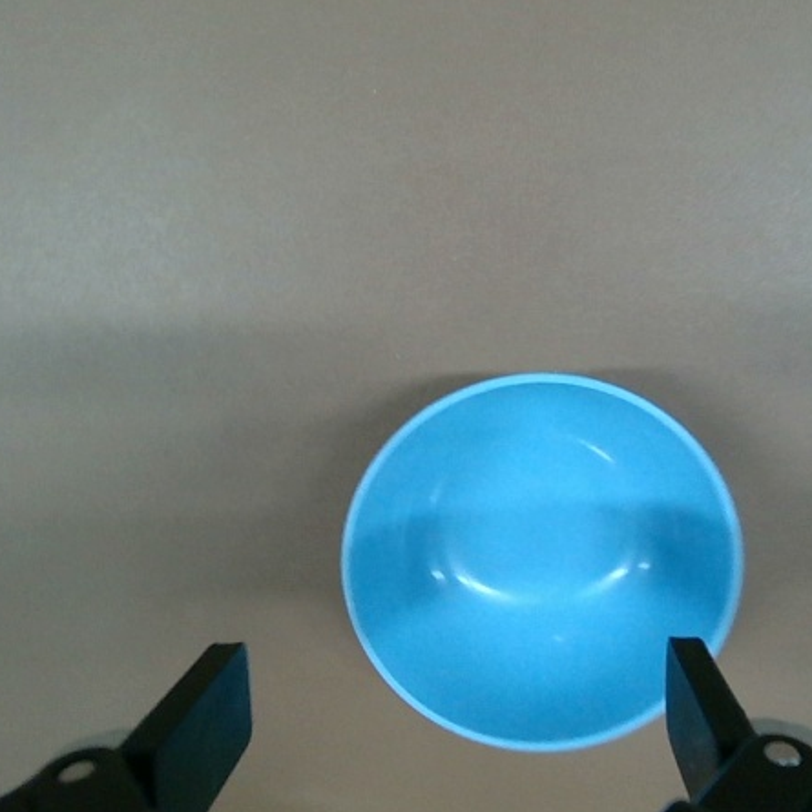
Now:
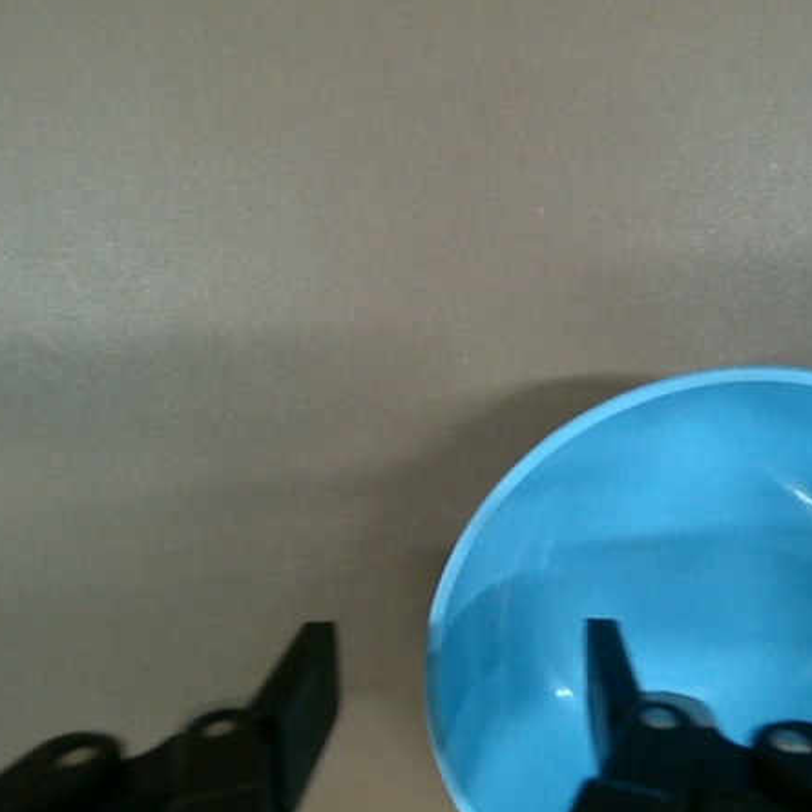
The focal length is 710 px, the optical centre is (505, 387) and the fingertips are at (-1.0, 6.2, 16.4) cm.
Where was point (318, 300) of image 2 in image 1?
[299, 307]
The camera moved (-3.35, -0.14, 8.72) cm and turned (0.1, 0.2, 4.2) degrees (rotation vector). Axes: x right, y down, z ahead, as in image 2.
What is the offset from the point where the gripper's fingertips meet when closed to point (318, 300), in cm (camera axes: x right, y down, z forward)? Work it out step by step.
Match in image 1: (299, 307)
Lens distortion: small
Without the rotation = (299, 307) rotated by (-0.1, -0.2, -4.2) degrees = (291, 324)
Disparity in x = 291 - 318 = -27 px
Pixels from centre = 291 - 505 = -214 px
Depth = (focal length * move right - pixels from centre * move ahead) / disparity = (710 * (-3.35) - (-214) * 8.72) / (-27) = (-2378.5 - (-1866.08)) / (-27) = -512.42 / (-27) = 19.0 cm
Right of the camera = (x - centre x) * depth / focal length = (318 - 505) * 19.0 / 710 = -5.0 cm
Down from the camera = (y - centre y) * depth / focal length = (300 - 387) * 19.0 / 710 = -2.3 cm
Offset = (right, down, depth) - fingertips = (-5.0, -2.3, 19.0) - (-1.0, 6.2, 16.4) = (-4.0, -8.5, 2.6) cm
Would the fingertips close on that exact spot? no
